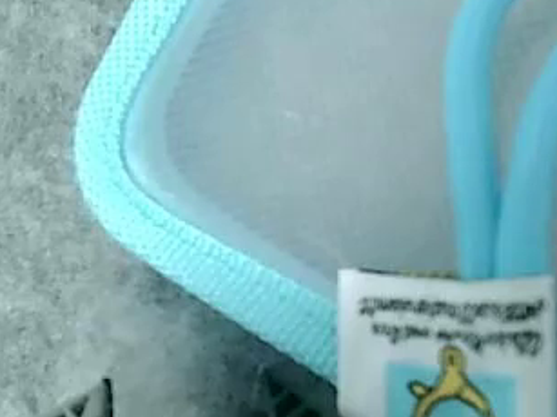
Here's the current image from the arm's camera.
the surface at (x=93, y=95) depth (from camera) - 0.16 metres.
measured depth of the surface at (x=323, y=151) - 0.15 metres.
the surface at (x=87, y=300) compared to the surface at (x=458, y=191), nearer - The surface at (x=458, y=191).
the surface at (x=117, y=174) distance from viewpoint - 0.15 metres.
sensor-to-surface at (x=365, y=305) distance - 0.11 metres.
